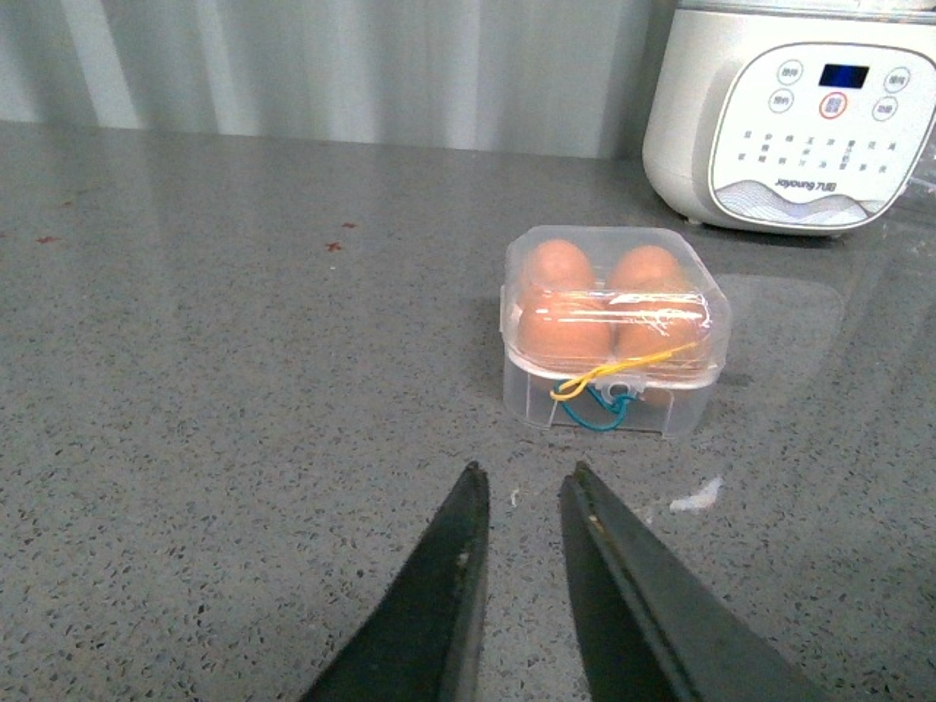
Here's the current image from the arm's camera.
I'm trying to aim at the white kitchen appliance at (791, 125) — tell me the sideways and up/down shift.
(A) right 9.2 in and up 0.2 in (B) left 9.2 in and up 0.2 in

(A)

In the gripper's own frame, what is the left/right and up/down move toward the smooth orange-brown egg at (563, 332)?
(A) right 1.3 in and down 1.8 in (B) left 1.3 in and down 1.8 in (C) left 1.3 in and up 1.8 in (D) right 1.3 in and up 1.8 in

(A)

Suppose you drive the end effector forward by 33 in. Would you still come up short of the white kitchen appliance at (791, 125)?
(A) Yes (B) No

(B)

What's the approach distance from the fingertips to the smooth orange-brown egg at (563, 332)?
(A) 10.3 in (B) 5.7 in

(B)

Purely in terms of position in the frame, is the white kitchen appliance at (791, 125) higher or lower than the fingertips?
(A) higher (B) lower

(A)

